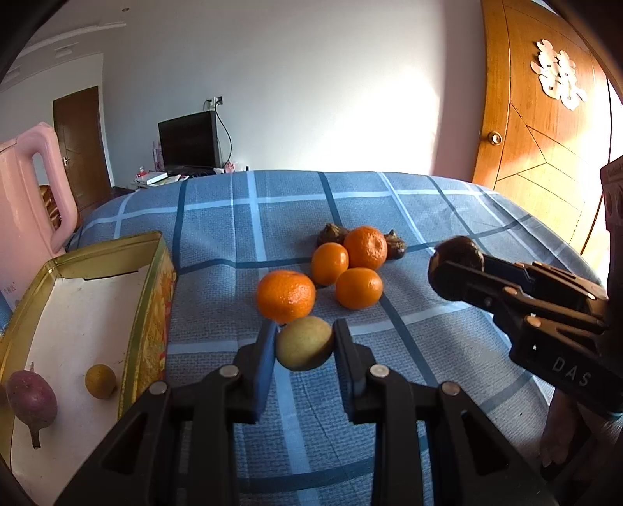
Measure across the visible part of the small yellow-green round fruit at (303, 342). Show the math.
True span ≈ 2.4 cm
Edges: (297, 318), (311, 369)
Apparent span = √((311 − 297)² + (369 − 318)²) = 53 px
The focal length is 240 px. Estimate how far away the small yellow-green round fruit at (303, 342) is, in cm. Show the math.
Depth = focal length × true span ÷ apparent span = 240 × 2.4 ÷ 53 = 10.9 cm
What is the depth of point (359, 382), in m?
0.073
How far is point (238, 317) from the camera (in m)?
0.192
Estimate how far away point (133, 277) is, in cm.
21.9
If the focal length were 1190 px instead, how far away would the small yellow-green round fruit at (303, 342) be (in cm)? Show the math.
Depth = focal length × true span ÷ apparent span = 1190 × 2.4 ÷ 53 = 53.9 cm
